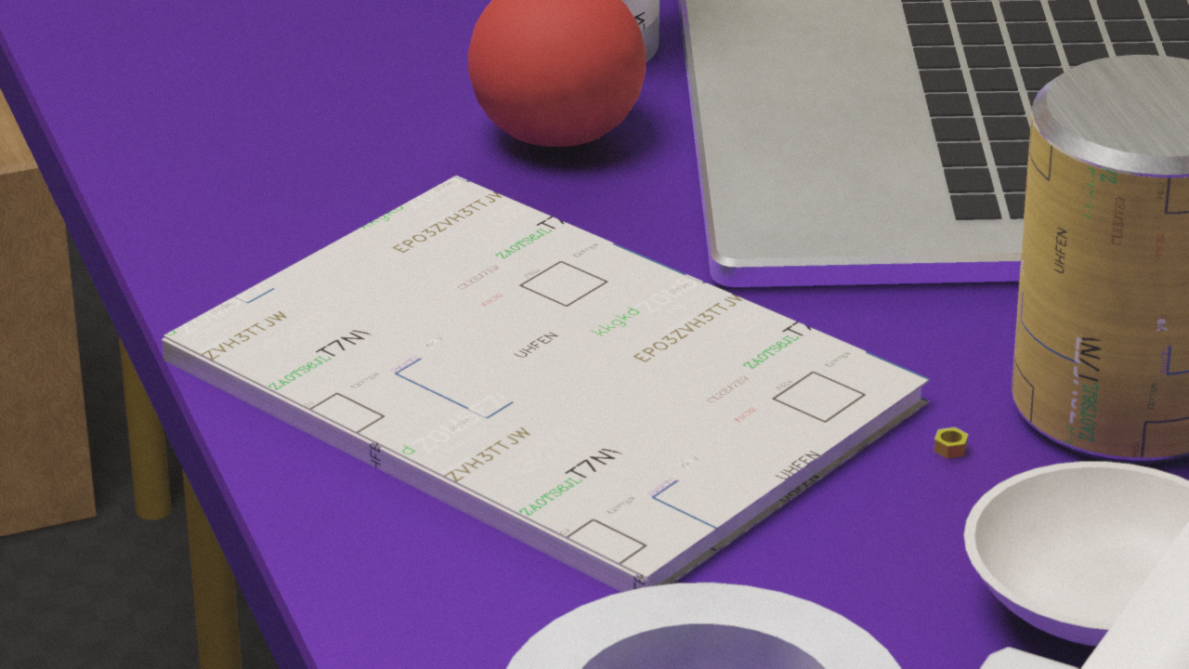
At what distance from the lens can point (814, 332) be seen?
1.082 m

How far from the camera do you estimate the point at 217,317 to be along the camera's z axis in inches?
43.03

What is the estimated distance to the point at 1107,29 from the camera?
126.1 centimetres

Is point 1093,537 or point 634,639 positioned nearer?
point 634,639

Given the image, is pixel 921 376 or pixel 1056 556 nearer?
pixel 1056 556

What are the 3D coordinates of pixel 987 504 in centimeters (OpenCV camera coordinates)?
(11.7, 5.0, 97.7)

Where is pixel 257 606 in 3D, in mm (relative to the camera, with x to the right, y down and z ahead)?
(-103, 83, 1005)

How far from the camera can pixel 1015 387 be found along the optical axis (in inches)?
41.40

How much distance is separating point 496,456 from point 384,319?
0.298 feet

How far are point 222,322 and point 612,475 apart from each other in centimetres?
15.8

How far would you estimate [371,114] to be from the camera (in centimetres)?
123.3

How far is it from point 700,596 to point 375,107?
1.187 feet

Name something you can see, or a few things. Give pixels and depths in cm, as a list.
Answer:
- book (549, 382): 105.8 cm

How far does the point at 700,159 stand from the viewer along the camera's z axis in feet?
3.873

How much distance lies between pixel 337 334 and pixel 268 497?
8.3 cm

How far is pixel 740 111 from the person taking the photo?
1.208m

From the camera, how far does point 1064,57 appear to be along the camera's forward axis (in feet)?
4.079

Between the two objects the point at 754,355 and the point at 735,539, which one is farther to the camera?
the point at 754,355
